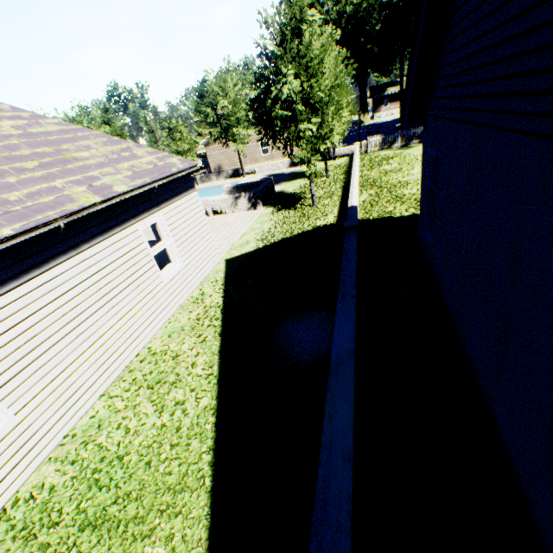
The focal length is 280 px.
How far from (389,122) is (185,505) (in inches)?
2305

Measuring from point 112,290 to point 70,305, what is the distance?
94 centimetres

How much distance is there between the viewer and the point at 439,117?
537 centimetres

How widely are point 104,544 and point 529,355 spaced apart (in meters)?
5.36

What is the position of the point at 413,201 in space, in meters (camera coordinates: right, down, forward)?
(5.82, -3.18, 11.76)

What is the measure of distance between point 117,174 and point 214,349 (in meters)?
4.69

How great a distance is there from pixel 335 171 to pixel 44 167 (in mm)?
18748

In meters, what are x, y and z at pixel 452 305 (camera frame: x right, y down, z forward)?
(3.30, 0.54, 5.20)

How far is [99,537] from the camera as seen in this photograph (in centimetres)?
351

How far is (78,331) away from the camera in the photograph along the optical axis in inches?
210

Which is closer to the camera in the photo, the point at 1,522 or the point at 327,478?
the point at 327,478

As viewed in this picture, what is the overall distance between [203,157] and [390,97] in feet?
141

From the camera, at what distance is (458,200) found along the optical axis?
179 inches

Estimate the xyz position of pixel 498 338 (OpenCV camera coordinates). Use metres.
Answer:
(2.69, 0.75, 3.35)

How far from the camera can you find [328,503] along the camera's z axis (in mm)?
2664

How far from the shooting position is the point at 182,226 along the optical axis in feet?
27.9

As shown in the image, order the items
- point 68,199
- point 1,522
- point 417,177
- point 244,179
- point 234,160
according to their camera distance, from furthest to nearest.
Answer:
1. point 234,160
2. point 244,179
3. point 417,177
4. point 68,199
5. point 1,522

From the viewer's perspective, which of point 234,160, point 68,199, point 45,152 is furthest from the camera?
point 234,160

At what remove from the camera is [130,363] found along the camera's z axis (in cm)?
640

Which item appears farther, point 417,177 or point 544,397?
point 417,177

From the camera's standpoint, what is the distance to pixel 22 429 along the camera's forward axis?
4.40 m

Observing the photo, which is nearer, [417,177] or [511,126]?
[511,126]

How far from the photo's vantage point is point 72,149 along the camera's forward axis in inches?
254
